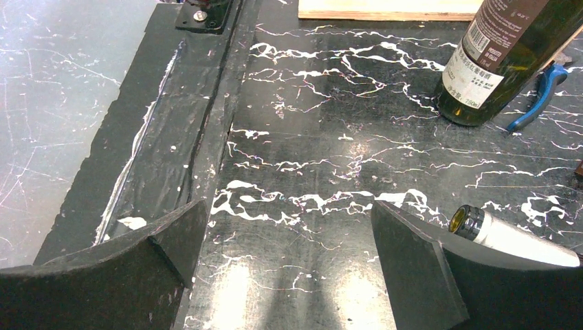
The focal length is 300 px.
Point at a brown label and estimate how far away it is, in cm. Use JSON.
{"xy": [504, 17], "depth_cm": 23.0}
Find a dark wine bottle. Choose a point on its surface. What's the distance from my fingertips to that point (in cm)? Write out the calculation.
Where the fingertips would meet: pixel (288, 206), depth ≈ 14.9 cm
Dark wine bottle: pixel (521, 30), depth ≈ 22.7 cm
Ahead = object depth - fingertip depth = 22.7 - 14.9 = 7.8 cm
Right of the fingertips ≈ 17.9 cm
Down from the fingertips ≈ -12.5 cm
Straight-line distance = √(ahead² + right² + down²) = √(7.8² + 17.9² + (-12.5)²) = 23.2 cm
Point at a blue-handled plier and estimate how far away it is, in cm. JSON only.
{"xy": [555, 73], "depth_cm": 34.2}
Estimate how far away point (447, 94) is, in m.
0.317
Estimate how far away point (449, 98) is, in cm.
31.7
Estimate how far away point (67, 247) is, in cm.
28.7
